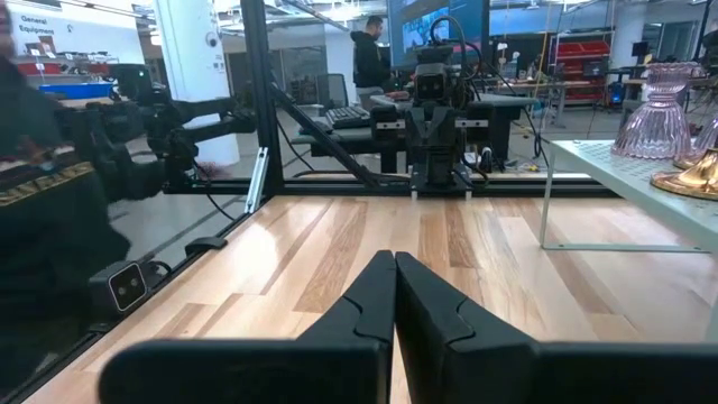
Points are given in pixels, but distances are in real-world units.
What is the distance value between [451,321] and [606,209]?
0.700m

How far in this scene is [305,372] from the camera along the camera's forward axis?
3.5cm

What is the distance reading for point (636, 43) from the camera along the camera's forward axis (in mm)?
4270

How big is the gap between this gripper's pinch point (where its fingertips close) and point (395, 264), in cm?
1.7

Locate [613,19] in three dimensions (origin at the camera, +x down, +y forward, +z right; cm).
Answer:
(-216.2, 423.3, 296.1)

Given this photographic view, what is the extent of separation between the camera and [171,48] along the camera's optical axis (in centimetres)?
330.1

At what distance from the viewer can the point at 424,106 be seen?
1.850 ft

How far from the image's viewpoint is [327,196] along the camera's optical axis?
2.502 ft

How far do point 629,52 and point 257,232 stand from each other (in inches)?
210.23

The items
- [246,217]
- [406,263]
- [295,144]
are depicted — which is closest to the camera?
[406,263]

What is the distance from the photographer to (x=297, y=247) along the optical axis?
0.546m

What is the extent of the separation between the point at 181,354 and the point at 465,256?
492 mm

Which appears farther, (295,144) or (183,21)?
(183,21)

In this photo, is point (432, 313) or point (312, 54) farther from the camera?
point (312, 54)

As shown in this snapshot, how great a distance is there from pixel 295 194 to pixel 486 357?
2.486 feet

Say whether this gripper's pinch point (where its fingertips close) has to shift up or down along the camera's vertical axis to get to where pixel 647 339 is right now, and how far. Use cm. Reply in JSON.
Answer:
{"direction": "down", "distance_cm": 10.6}

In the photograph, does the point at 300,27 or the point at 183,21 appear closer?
the point at 183,21

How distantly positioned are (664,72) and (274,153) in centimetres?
62.9

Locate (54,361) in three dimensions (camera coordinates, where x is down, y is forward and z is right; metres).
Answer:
(0.147, 0.336, -0.285)

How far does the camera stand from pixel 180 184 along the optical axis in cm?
81.2

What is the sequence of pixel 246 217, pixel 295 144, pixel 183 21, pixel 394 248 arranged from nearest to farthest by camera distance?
pixel 394 248, pixel 246 217, pixel 295 144, pixel 183 21

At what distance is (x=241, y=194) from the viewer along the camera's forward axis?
80.9 centimetres

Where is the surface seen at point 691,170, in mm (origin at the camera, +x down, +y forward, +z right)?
(-25, 264, 242)

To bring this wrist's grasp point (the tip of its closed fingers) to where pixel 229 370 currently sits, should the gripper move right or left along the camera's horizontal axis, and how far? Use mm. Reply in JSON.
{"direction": "left", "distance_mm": 23}

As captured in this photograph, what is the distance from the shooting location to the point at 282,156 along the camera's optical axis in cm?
77.7

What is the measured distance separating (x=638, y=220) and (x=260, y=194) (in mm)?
662

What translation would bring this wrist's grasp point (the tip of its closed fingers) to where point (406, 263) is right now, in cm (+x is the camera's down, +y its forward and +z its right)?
(-0.3, -1.6, 0.1)
